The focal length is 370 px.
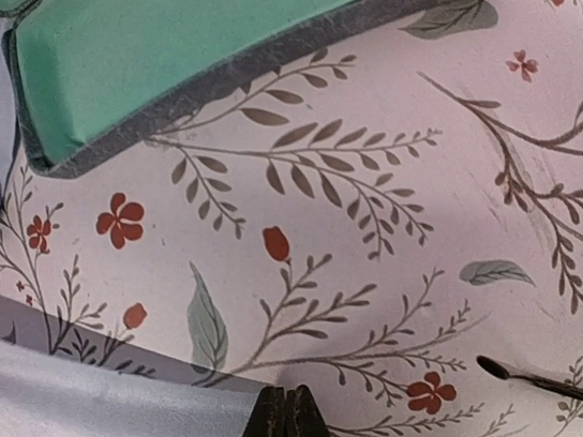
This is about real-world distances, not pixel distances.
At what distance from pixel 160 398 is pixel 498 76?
0.466ft

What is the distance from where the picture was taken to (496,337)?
0.296 ft

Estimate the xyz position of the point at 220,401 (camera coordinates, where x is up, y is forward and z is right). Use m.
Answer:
(-0.054, 0.097, -0.021)

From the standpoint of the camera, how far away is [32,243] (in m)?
0.106

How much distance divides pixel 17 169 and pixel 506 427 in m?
0.189

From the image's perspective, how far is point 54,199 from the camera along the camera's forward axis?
105 mm

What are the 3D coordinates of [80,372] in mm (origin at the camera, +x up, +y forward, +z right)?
(-52, 102, -70)

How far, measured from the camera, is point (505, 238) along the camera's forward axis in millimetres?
91

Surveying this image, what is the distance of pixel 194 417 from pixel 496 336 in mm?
93

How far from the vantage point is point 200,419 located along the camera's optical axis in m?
0.098

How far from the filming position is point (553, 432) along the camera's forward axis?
8.7 centimetres

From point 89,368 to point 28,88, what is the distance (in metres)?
0.095

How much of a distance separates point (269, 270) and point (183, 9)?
8.5 cm

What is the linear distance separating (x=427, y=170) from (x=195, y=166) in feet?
0.209

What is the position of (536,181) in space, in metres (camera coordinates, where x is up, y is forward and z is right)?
(0.010, 0.090, 0.071)

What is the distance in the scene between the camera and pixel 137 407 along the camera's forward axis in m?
0.099

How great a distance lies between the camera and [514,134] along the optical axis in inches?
3.57

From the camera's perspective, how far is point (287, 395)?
0.313 ft
